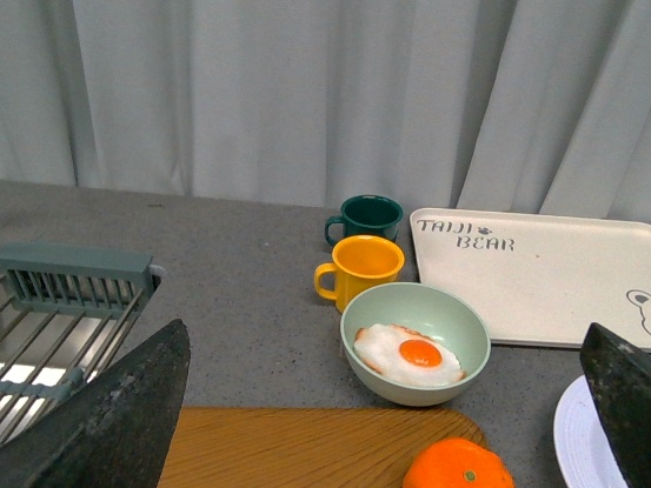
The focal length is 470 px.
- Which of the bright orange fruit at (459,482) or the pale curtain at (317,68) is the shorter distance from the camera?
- Looks like the bright orange fruit.
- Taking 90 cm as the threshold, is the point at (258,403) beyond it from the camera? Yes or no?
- no
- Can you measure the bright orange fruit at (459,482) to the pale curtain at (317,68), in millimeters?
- That's roughly 503 mm.
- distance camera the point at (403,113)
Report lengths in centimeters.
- Close to 63.5 cm.
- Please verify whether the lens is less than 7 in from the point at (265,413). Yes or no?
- no
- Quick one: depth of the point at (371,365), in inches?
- I'd say 16.5 in.
